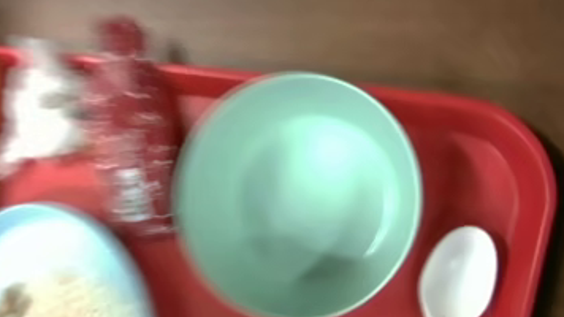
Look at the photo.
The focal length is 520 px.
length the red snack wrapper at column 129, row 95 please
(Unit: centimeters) Approx. 13.4 cm.
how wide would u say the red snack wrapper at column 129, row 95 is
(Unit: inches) Approx. 2.1 in.
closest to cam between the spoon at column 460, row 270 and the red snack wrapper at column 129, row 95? The spoon.
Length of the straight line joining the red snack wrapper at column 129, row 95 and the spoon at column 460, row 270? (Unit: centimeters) Approx. 20.8 cm.
